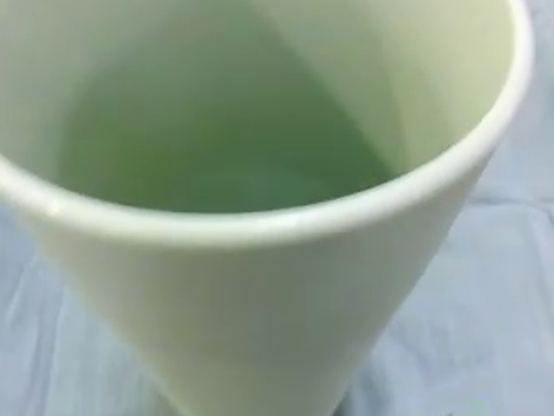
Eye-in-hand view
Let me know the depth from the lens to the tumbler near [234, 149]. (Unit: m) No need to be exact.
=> 0.13 metres.
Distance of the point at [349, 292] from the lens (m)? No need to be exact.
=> 0.08 metres.
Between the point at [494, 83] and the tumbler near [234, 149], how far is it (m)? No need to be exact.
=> 0.06 metres.
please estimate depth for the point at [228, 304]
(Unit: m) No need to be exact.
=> 0.08 metres.
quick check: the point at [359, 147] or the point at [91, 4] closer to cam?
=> The point at [91, 4].
